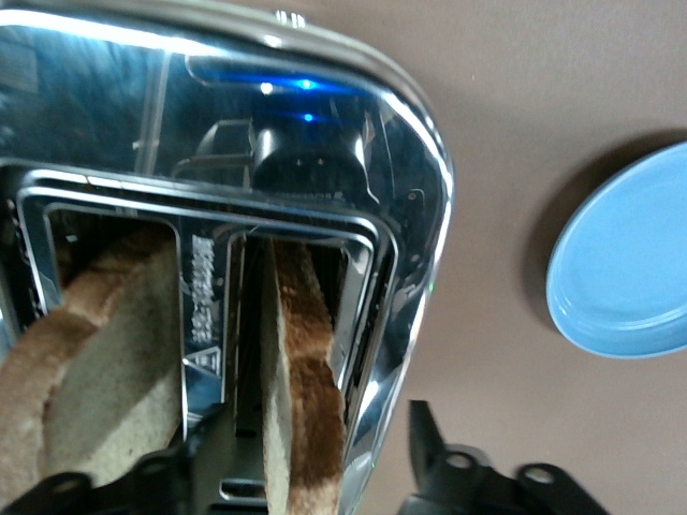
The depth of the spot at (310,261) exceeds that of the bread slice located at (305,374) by 2.3 cm.
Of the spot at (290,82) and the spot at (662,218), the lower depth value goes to the spot at (290,82).
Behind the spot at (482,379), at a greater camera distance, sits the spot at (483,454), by 6.3 cm.
